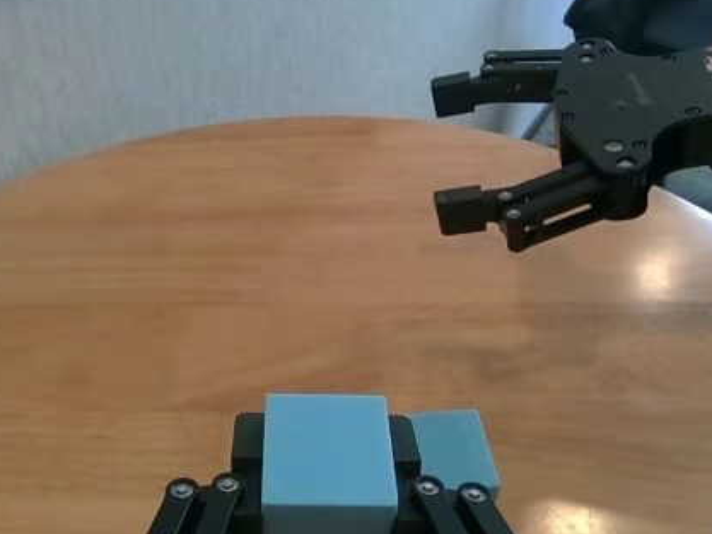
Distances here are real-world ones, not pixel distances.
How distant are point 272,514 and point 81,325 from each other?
256 millimetres

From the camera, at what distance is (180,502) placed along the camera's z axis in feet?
0.453

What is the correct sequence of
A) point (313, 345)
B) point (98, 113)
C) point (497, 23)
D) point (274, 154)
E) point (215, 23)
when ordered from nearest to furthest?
point (313, 345), point (274, 154), point (98, 113), point (215, 23), point (497, 23)

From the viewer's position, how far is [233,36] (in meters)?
0.691

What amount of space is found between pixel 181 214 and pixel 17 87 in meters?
0.172

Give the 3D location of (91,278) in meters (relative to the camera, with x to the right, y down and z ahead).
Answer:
(-0.159, 0.007, 0.388)

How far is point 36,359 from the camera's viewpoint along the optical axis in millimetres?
336

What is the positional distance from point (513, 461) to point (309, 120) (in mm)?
340

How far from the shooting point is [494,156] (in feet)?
1.615

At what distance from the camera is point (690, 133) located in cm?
26.4

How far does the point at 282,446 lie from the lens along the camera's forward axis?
151 millimetres

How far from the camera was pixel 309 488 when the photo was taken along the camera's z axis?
0.142m

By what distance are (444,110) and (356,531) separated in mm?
226

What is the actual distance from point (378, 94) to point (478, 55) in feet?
1.579

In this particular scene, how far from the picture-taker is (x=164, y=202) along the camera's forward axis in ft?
1.488

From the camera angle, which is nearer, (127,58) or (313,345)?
(313,345)

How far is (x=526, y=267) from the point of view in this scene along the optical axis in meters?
0.393

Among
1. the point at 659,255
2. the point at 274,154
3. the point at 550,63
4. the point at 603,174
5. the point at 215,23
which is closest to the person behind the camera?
the point at 603,174

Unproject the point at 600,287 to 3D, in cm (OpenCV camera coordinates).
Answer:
(13.1, 1.1, 37.9)

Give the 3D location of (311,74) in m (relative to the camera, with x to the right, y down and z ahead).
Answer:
(-0.058, -0.246, 0.853)

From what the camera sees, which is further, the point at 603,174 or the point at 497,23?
the point at 497,23

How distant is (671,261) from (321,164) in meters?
0.232
